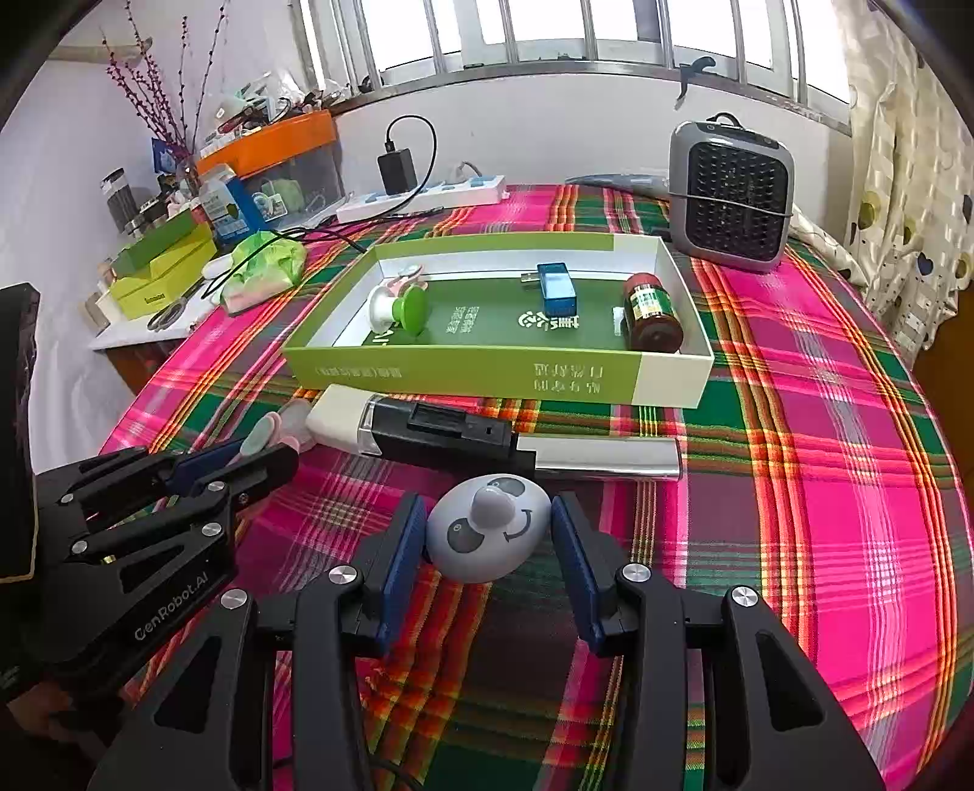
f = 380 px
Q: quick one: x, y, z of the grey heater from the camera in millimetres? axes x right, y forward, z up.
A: (202, 211, 189)
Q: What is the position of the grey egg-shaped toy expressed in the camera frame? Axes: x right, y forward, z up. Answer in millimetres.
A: (1, 110, -35)
